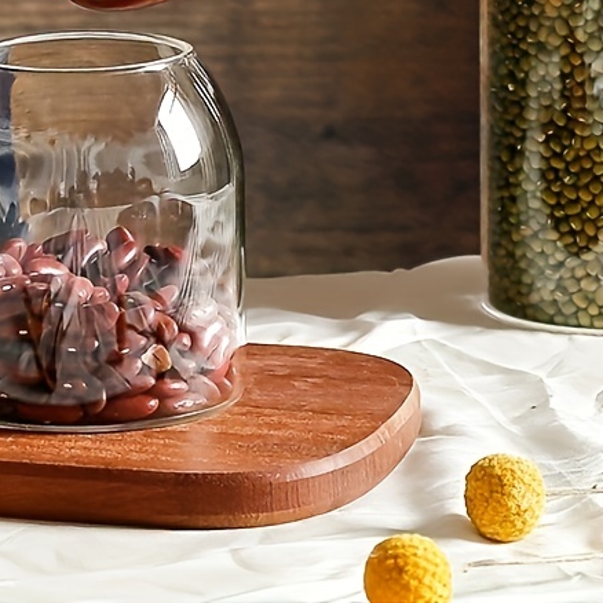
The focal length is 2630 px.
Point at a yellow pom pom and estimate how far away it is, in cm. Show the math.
Location: (504, 497)
Edge pixels: (501, 455), (508, 541)
Apparent size = √((508 − 501)² + (541 − 455)²) = 86 px
Physical size ≈ 2.4 cm
Distance = focal length × physical size / apparent size = 2630 × 2.4 / 86 = 73.4 cm
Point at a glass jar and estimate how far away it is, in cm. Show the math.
Location: (81, 236)
Edge pixels: (79, 428), (84, 32)
Apparent size = √((84 − 79)² + (428 − 32)²) = 396 px
Physical size ≈ 12.0 cm
Distance = focal length × physical size / apparent size = 2630 × 12.0 / 396 = 79.7 cm
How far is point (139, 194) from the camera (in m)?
0.79
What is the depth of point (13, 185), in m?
0.81
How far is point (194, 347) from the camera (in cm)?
77.9
